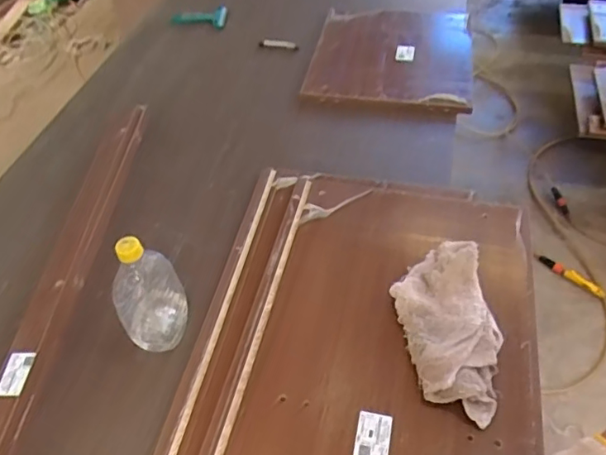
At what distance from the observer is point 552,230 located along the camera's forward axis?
5.508ft

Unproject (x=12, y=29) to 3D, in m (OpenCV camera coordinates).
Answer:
(-1.302, -0.888, 2.416)

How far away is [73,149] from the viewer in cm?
98.8

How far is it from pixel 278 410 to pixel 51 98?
1.854 meters

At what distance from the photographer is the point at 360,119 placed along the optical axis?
3.587 ft

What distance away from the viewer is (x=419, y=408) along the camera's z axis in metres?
0.669

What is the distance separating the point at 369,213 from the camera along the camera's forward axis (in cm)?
88.9

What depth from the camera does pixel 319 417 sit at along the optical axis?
0.668 metres

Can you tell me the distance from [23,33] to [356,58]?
1.919 meters

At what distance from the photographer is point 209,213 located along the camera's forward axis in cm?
94.0

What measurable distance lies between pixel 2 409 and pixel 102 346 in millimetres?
139

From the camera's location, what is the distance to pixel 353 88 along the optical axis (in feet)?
3.638

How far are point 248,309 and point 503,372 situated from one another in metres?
0.354

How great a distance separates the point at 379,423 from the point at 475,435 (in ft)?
0.373

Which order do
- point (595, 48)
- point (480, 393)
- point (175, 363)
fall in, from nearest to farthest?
point (480, 393) → point (175, 363) → point (595, 48)

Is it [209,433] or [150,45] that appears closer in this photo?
[209,433]

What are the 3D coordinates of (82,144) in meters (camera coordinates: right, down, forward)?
(-0.409, -0.154, 0.998)

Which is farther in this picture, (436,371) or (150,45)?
(150,45)

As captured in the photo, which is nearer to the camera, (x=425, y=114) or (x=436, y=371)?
(x=436, y=371)

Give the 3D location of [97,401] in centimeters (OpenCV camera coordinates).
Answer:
(-26.7, 22.6, 69.9)

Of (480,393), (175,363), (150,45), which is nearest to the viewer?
(480,393)

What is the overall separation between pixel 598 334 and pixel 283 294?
1064mm

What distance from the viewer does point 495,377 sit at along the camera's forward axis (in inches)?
26.63
